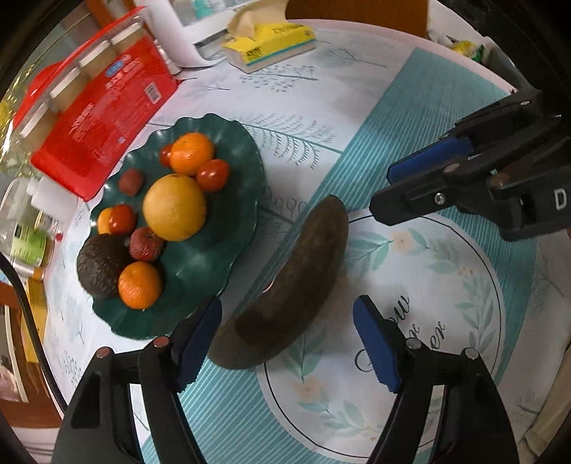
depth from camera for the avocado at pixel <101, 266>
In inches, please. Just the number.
5.3
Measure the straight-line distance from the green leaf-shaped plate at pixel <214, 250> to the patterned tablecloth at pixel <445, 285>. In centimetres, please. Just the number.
17.9
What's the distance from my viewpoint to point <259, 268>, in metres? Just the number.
0.161
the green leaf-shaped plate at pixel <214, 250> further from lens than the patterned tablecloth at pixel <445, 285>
yes
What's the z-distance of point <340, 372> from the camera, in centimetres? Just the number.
12.4
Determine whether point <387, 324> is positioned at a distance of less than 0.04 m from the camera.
no
